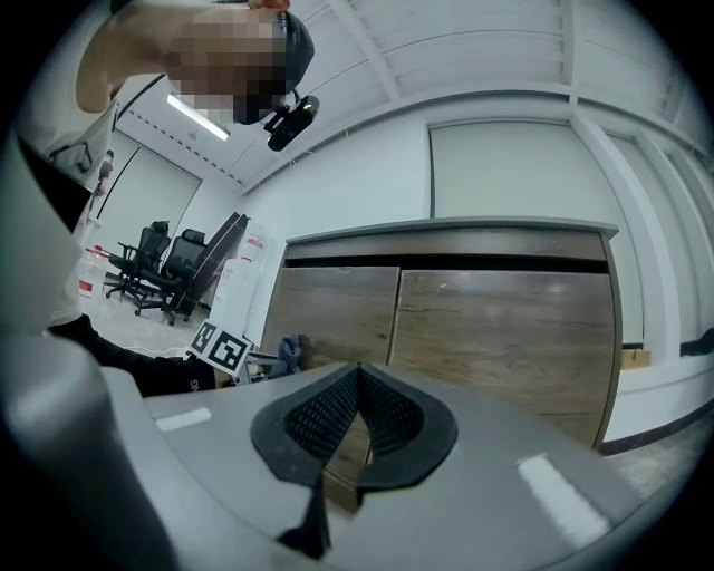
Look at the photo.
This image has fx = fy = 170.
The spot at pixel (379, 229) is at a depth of 33.6 cm.
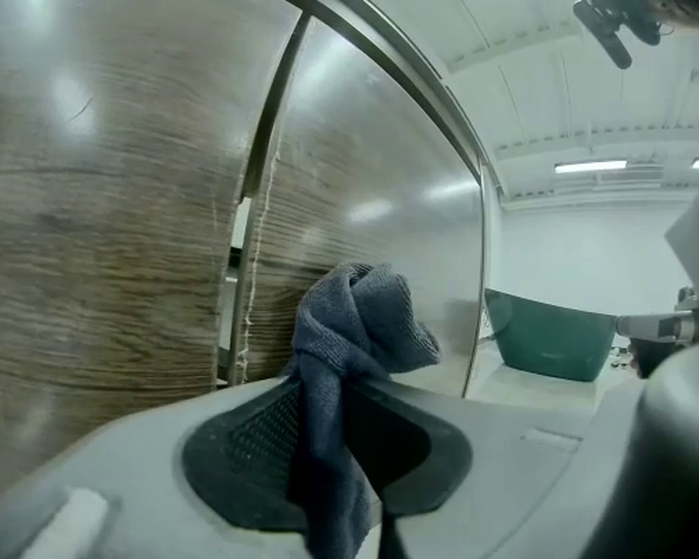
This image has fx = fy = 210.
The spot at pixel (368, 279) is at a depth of 10.2 cm.
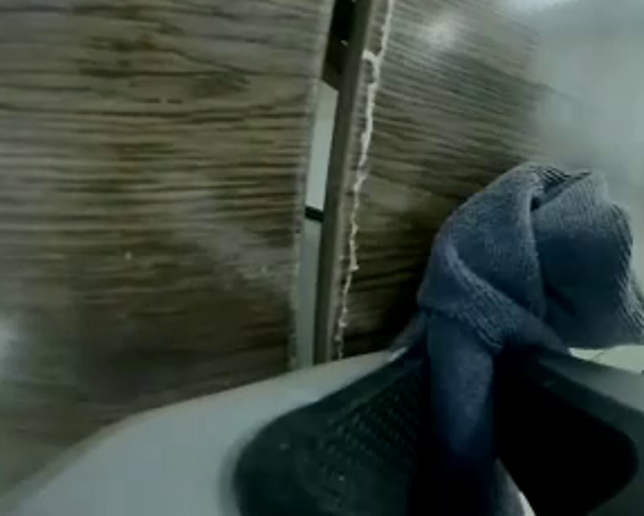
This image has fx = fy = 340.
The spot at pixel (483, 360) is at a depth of 9.3 cm.
